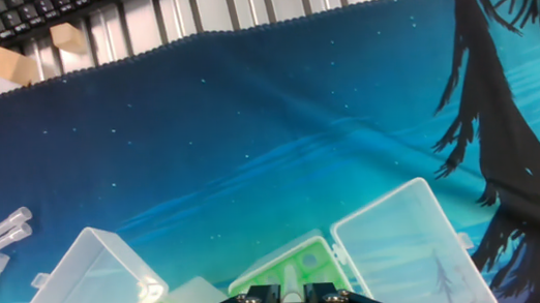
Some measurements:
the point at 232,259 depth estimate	50.4 cm.
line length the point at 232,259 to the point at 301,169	12.3 cm.
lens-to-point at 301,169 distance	50.2 cm.
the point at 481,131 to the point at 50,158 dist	46.8 cm.
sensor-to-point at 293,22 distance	51.5 cm.
